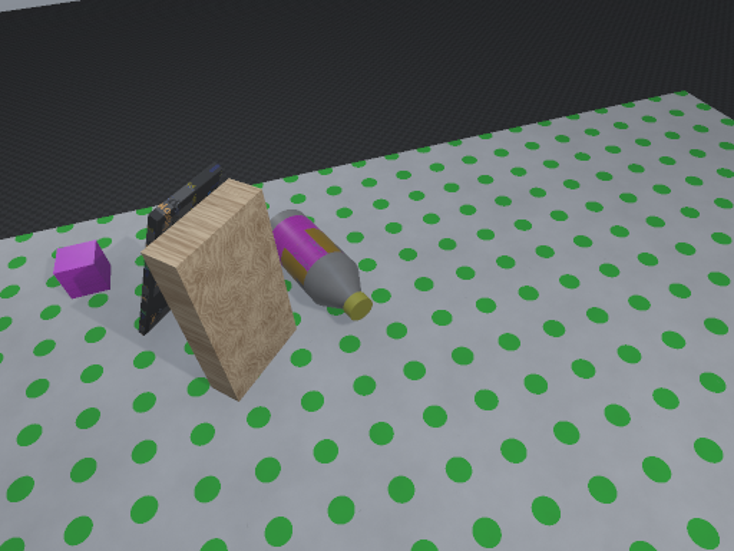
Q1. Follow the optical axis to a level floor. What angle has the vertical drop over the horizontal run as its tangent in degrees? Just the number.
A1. 47

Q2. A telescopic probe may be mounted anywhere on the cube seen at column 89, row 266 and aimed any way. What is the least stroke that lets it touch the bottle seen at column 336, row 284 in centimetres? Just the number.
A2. 19.7

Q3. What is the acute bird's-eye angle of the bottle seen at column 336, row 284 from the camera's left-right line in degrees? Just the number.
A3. 53

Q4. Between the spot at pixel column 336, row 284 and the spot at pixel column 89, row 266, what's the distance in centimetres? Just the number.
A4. 29.9

